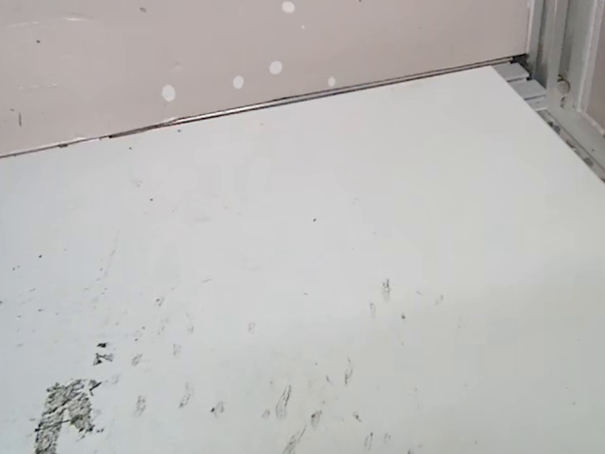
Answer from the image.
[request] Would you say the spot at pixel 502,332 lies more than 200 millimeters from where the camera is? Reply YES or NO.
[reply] YES
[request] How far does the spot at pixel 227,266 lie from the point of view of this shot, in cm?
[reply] roughly 32.4 centimeters
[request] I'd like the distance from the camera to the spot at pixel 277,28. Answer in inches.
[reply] roughly 18.3 inches
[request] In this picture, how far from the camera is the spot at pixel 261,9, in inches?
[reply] roughly 18.0 inches
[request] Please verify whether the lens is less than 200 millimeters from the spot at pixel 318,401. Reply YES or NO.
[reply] NO
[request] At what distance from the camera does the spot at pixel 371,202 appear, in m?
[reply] roughly 0.350 meters
